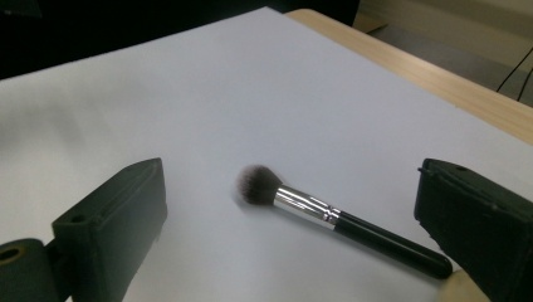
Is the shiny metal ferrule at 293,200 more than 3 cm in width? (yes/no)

no

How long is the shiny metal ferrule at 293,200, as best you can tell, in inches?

1.9 in

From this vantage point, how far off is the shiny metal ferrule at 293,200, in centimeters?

21.2 cm

